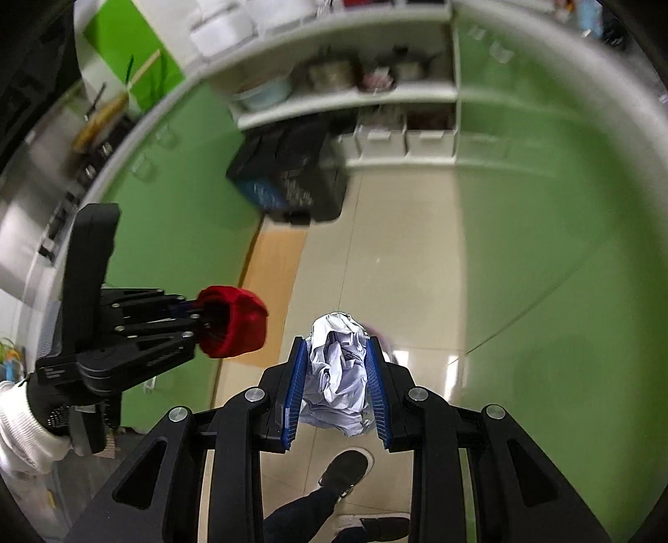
### depth of the spot at (273, 318)
(in inches) Leave out the unit.
39.4

### Quick check: how far is the spot at (421, 143) from the spot at (516, 295) in inches? Leave out the unit.
33.4

### How far is the spot at (137, 347) from me, looking through this camera in inches? Leave out the unit.
4.9

### Work out how far the spot at (421, 143) is from the camera's viewpoint. (in inches) Leave out the unit.
36.2

### Please report how much more distance separates the camera from the spot at (283, 223) than from the spot at (511, 152). (in inches) Leave out the unit.
34.5

### Next, the distance between the spot at (283, 223) and the spot at (511, 152). (in inches) Leave out the unit.
40.5

### How far does the spot at (516, 295) lie from the point of view of this shot in inches? Leave out the unit.
12.9

### camera to the spot at (304, 345) distance pls
(in inches) Leave out the unit.
4.6

